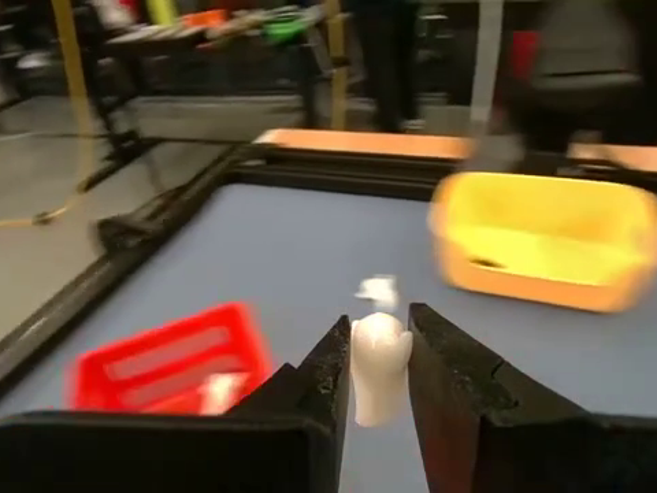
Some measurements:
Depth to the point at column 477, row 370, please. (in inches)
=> 2.8 inches.
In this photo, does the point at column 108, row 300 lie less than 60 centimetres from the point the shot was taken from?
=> Yes.
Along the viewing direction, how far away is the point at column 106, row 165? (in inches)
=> 107.0 inches.
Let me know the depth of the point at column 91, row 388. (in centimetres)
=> 27.0 centimetres.
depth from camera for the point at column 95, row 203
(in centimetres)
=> 232.5 centimetres.
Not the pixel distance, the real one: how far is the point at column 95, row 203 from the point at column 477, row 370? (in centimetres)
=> 259.7 centimetres.
